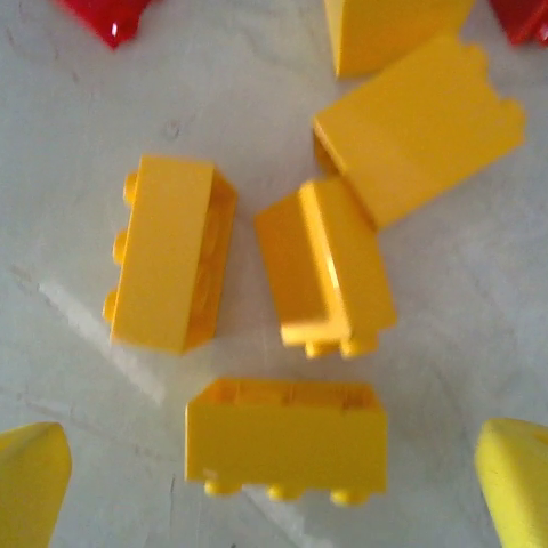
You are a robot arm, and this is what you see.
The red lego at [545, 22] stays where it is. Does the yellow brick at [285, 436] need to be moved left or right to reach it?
right
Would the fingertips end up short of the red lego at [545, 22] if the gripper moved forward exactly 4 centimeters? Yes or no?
yes
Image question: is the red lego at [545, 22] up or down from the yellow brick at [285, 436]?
up
